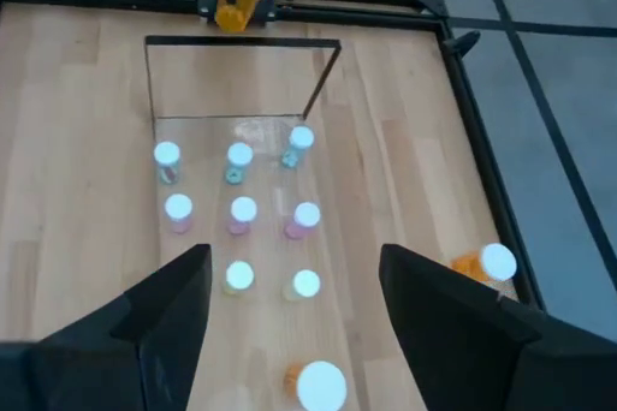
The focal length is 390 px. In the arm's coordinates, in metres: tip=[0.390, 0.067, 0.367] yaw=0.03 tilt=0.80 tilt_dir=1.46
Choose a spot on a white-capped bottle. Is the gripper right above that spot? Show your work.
White-capped bottle: at (301, 135)
Going straight down, the gripper lands at: (218, 347)
Error right in the image ~ 0.082 m
Error up in the image ~ 0.226 m
Image right, in the arm's axes = (cos(yaw), sin(yaw)) = (cos(0.03), sin(0.03)) = (1.000, 0.030)
Image up, in the arm's axes = (-sin(yaw), cos(yaw)) = (-0.030, 1.000)
Move = error right * image right + error up * image up = 0.082 * (1.000, 0.030) + 0.226 * (-0.030, 1.000) = (0.075, 0.228) m
Goal = tip + move = (0.390, 0.067) + (0.075, 0.228) = (0.465, 0.295) m
Length of the move = sqrt(0.075**2 + 0.228**2) = 0.240 m
Lined up (within 0.02 m)? 0.240 >= 0.02, so no
